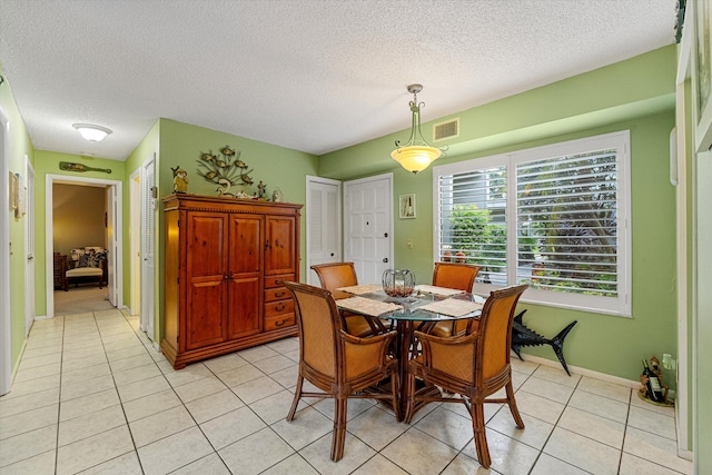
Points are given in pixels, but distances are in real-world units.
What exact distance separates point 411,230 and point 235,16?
118 inches

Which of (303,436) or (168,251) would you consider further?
(168,251)

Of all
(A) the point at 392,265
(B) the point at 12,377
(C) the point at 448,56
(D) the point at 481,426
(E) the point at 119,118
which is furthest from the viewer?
(A) the point at 392,265

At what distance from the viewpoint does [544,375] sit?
2.77m

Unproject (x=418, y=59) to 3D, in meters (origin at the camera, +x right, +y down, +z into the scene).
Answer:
(0.45, -1.29, 2.19)

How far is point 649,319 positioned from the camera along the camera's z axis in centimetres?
247

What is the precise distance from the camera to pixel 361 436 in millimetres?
1912

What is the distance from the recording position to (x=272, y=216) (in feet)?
11.7

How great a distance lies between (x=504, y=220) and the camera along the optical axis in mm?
3223

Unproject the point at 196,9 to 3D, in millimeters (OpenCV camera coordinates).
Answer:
(-898, -1282, 1703)

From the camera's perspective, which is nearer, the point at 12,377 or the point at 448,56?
the point at 448,56

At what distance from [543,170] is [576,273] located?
1.02 m

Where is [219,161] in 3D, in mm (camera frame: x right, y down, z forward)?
(-1633, -906, 3629)

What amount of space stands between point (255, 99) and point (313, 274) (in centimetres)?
261

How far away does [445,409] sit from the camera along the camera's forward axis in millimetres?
2207

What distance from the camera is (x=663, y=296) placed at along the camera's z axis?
2.41 m

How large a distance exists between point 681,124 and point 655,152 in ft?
2.88

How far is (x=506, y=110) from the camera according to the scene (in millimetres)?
2771

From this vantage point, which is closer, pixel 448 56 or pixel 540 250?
pixel 448 56

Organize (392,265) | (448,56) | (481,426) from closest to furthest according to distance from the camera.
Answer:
(481,426) < (448,56) < (392,265)

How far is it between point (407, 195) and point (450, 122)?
3.87ft

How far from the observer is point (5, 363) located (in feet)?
7.84

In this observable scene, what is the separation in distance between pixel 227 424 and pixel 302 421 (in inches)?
19.6
